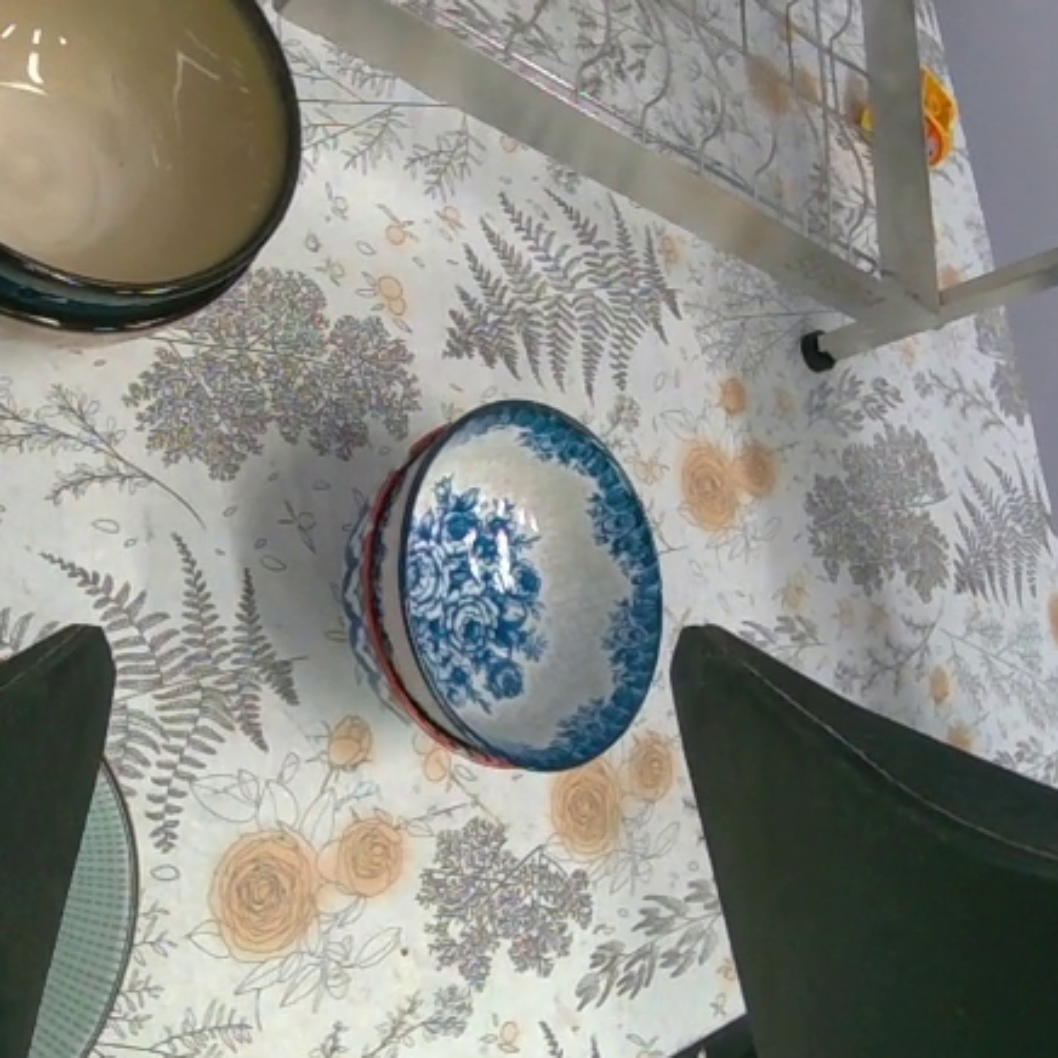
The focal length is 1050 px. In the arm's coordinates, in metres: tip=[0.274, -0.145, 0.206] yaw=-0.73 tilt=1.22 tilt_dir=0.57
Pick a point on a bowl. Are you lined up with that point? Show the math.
Bowl: at (518, 590)
Going straight down, the gripper lands at: (15, 707)
Error right in the picture: about 0.168 m
Error up in the picture: about 0.047 m
Picture right, in the arm's axes = (cos(yaw), sin(yaw)) = (cos(-0.73), sin(-0.73)) = (0.745, -0.667)
Picture up, in the arm's axes = (-sin(yaw), cos(yaw)) = (0.667, 0.745)
Move = error right * picture right + error up * picture up = 0.168 * (0.745, -0.667) + 0.047 * (0.667, 0.745) = (0.157, -0.077) m
Goal = tip + move = (0.274, -0.145) + (0.157, -0.077) = (0.431, -0.222) m
Distance to move = sqrt(0.157^2 + (-0.077)^2) = 0.175 m
Lined up (within 0.02 m)? 0.175 >= 0.02, so no
